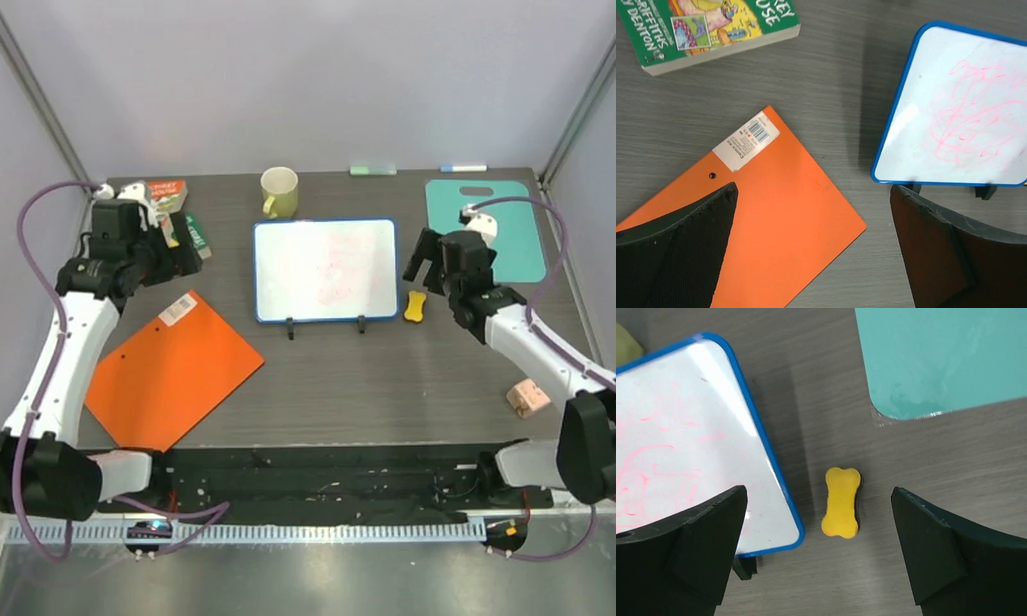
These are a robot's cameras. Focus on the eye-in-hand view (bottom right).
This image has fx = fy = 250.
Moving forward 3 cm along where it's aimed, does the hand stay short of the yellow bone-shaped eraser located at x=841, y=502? yes
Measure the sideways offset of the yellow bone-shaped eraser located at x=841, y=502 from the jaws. right: 2.3 cm
